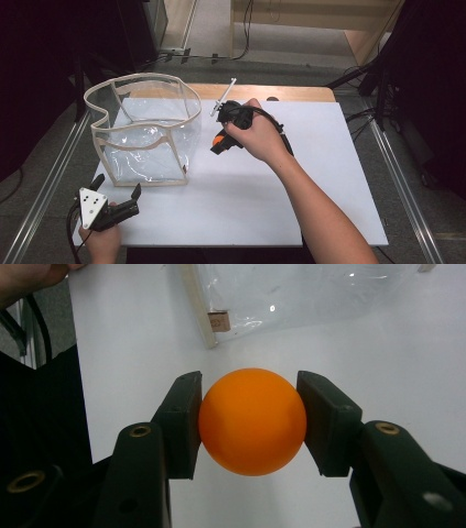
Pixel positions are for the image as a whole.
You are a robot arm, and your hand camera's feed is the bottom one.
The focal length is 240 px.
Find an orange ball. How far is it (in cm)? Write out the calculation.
Location: (251, 421)
Opposite edges: (208, 392), (297, 451)
Size in pixels = √((297 - 208)² + (451 - 392)²) = 107 px
Actual size ≈ 4.2 cm
Distance = focal length · actual size / size in pixels = 240 · 4.2 / 107 = 9.4 cm
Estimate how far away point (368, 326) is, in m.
0.24
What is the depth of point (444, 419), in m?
0.21
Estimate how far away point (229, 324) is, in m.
0.22
